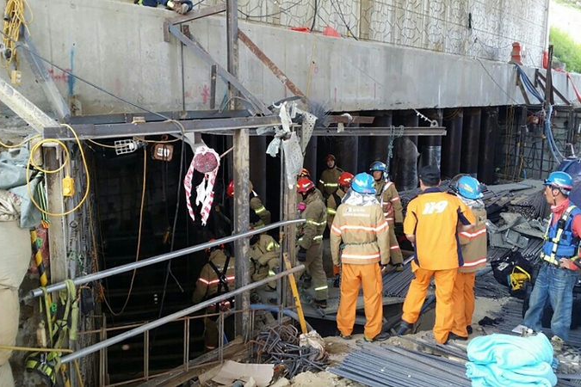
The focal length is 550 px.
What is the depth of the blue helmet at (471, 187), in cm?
651.2
